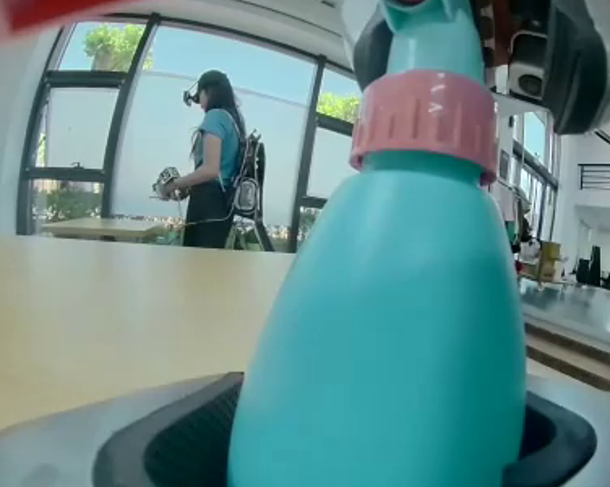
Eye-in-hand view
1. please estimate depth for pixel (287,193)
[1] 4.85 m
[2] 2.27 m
2
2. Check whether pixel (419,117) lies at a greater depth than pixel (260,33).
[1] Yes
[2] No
2
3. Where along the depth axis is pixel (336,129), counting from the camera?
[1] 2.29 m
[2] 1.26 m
1
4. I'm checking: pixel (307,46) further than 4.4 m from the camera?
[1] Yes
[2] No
2
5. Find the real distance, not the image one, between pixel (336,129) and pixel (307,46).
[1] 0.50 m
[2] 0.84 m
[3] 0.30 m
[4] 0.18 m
2
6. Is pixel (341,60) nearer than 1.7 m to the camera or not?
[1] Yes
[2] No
2
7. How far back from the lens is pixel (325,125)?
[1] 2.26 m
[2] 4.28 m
1
